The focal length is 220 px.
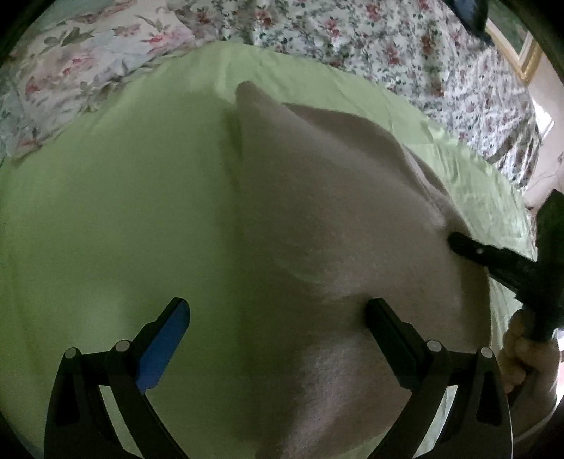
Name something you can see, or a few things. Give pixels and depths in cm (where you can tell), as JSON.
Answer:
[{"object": "pale pinkish-white fuzzy cloth", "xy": [334, 226]}, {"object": "light green sheet", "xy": [105, 212], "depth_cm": 14.6}]

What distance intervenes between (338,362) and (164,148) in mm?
236

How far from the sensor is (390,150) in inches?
7.12

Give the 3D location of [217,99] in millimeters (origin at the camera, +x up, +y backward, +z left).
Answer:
(180, -236, 80)

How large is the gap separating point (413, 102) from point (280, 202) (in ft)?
1.757

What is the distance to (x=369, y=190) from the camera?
15.1 cm

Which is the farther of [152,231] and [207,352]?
[152,231]

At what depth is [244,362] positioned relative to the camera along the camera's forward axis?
125mm

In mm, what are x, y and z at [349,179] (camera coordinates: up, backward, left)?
(42, -151, -52)

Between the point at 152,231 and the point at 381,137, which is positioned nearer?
the point at 152,231

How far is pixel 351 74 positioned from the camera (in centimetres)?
36.3

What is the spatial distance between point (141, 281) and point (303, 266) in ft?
0.379

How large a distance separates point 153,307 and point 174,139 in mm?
169

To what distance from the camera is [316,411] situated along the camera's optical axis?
88 millimetres

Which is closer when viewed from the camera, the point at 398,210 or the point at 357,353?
the point at 357,353

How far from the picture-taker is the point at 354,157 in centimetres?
17.0

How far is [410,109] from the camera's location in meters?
0.373

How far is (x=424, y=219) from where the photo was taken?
0.154 metres
